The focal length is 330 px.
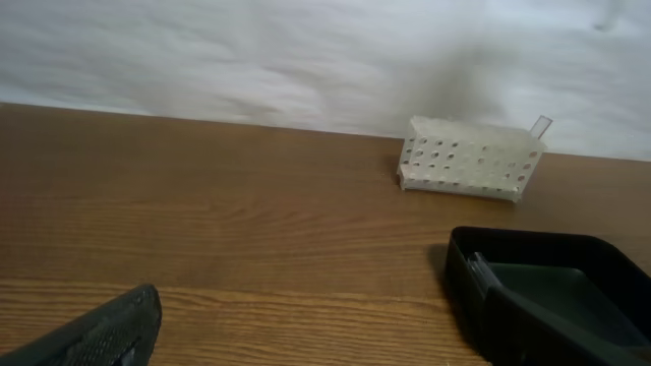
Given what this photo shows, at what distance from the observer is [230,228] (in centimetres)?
36.9

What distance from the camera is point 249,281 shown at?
12.18 inches

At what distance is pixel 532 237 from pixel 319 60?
1.365 feet

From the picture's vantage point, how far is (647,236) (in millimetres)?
453

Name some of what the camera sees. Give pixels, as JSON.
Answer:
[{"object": "clear tube", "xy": [540, 126]}]

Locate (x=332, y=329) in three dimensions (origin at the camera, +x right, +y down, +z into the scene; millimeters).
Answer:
(10, 122, 274)

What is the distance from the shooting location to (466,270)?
297mm

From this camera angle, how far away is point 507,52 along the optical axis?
22.28 inches

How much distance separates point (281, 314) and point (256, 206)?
0.519 feet

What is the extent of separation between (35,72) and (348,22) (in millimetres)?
551

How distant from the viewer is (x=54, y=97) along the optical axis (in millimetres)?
595

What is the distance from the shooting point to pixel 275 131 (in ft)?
1.987

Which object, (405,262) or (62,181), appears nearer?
(405,262)

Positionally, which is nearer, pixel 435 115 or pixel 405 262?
pixel 405 262

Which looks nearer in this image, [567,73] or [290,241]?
[290,241]

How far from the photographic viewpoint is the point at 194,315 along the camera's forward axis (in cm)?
27.2

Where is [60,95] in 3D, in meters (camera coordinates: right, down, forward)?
(-0.471, -0.161, 0.593)

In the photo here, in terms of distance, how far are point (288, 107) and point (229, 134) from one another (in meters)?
0.120
